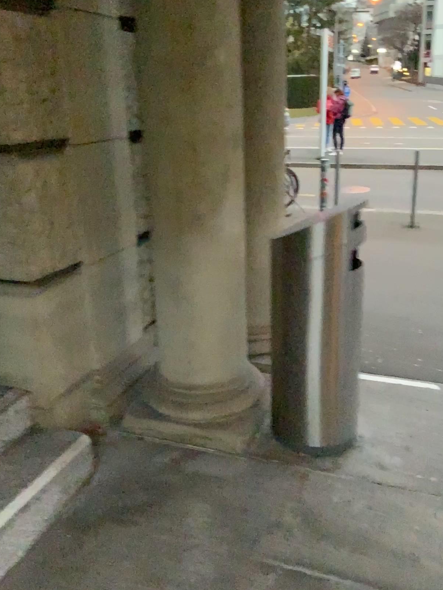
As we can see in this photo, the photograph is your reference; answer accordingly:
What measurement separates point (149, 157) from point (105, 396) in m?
1.09

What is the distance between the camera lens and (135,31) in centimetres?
249

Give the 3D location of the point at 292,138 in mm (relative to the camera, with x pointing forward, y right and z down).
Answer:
(2889, 354, -784)

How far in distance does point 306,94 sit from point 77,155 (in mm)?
1233

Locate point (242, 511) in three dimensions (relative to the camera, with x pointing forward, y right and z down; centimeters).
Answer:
(212, 8, 78)

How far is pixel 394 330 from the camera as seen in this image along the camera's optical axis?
4.10 meters

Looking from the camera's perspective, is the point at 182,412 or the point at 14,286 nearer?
the point at 14,286

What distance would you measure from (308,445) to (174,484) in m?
0.57

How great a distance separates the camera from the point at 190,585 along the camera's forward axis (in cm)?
181

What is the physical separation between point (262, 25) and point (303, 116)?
20.3 inches

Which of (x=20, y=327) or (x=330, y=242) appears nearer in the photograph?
(x=330, y=242)

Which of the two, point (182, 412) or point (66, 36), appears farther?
point (182, 412)

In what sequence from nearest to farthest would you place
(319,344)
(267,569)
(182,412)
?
(267,569) → (319,344) → (182,412)

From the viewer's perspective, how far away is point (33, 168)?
2139 mm

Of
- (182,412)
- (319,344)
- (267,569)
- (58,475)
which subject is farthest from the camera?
(182,412)

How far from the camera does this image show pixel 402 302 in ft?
15.2

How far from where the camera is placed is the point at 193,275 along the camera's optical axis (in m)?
2.38

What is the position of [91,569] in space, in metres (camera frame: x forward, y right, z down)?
(1.88, -0.41, 0.87)

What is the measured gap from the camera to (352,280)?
2277 mm

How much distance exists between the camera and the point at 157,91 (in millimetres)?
2191

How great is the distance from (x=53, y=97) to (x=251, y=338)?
128cm

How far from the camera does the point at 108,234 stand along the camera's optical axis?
2622 mm

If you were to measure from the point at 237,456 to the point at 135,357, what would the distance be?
2.39 feet
